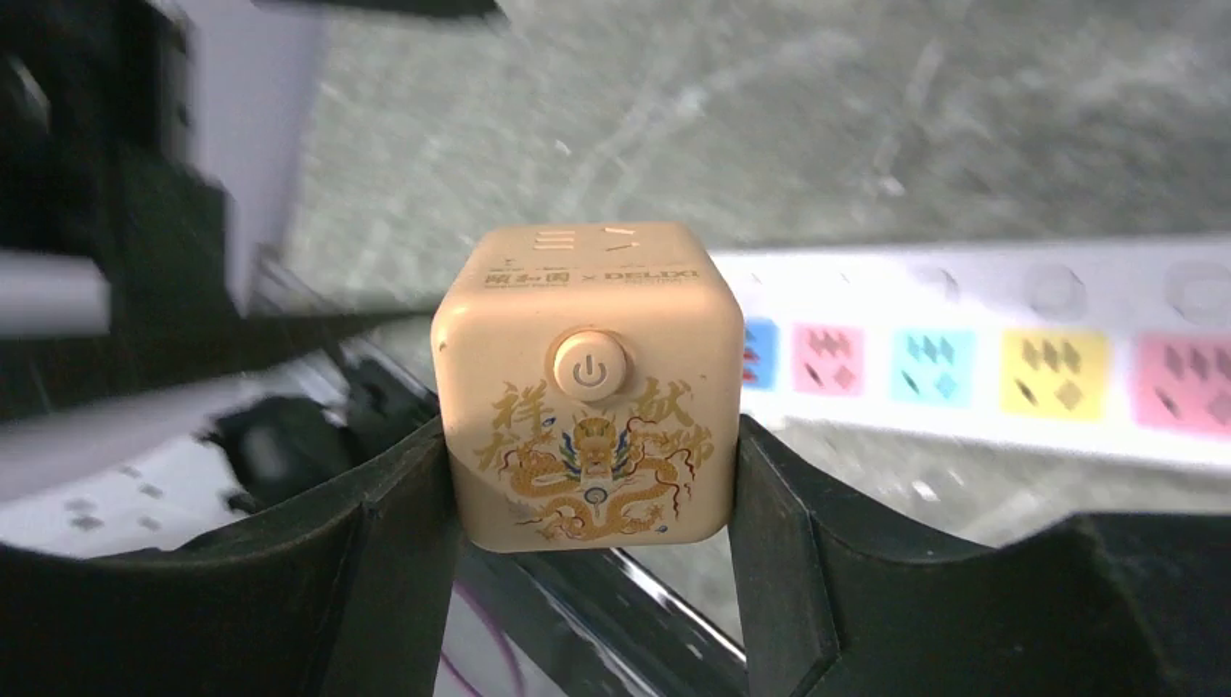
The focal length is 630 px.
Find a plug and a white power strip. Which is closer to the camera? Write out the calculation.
Plug: at (587, 325), depth ~ 10.9 cm
White power strip: at (1028, 344), depth ~ 23.9 cm
Compare the depths: 10.9 < 23.9
Answer: plug
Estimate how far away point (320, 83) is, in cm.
56.4
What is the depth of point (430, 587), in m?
0.115
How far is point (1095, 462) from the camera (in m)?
0.254
